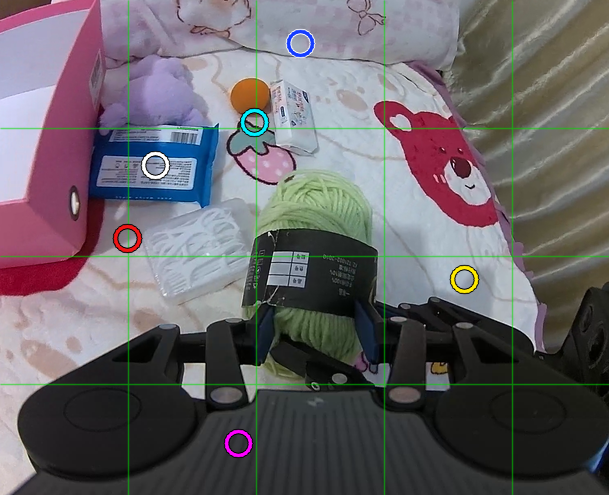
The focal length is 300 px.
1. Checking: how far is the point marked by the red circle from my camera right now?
21.9 cm.
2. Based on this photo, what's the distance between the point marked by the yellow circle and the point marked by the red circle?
35.9 cm.
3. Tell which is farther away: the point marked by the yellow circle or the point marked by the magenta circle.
The point marked by the yellow circle.
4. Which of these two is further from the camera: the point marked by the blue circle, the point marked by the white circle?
The point marked by the blue circle.
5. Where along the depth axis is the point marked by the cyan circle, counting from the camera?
29.6 cm.
